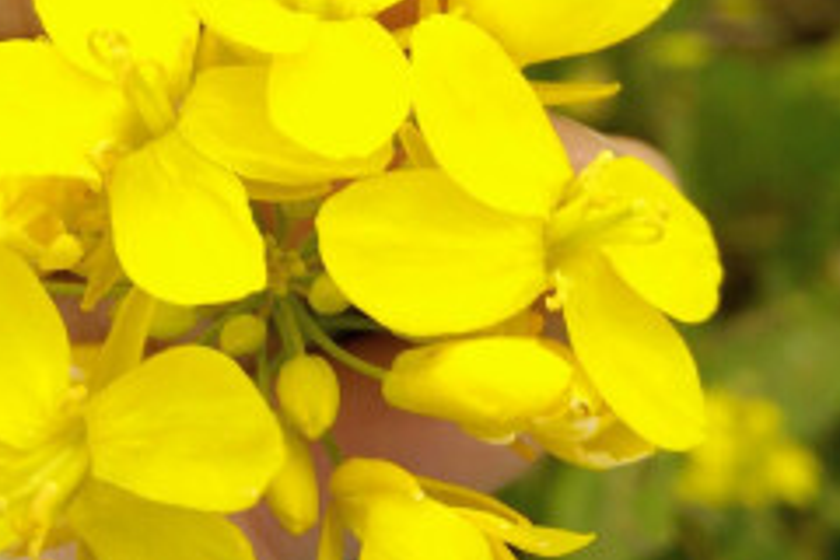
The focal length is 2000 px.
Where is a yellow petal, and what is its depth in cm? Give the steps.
Location: (428, 253)
Opposite edges: (316, 225), (544, 285)
Size in the image = sqrt((544 - 316)**2 + (285 - 225)**2) = 236 px
True size ~ 1.4 cm
Depth = focal length * true size / size in the image = 2000 * 1.4 / 236 = 11.9 cm
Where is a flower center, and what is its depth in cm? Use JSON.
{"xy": [603, 222], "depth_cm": 12.4}
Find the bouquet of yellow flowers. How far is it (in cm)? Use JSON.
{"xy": [278, 250], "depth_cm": 13.0}
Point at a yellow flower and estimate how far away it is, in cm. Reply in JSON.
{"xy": [131, 117], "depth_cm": 12.6}
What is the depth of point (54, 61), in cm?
12.8
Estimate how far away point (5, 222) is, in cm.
12.3
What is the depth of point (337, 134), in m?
0.118
